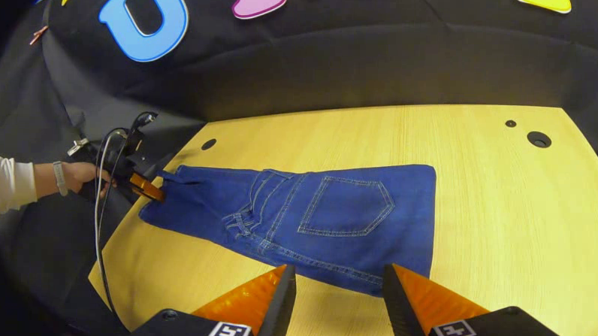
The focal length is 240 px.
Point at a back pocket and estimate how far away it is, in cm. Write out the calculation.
Position in the image: (344, 207)
Edges: (309, 204), (390, 212)
Apparent span = sqrt((390 - 309)^2 + (212 - 204)^2) = 81 px
True span: about 12.6 cm
Distance from the camera = focal length * true span / apparent span = 240 * 12.6 / 81 = 37.3 cm
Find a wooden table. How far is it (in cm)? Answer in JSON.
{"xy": [510, 234], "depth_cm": 25.5}
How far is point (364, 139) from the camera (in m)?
0.504
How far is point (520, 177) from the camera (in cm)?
32.5
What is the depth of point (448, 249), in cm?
27.2
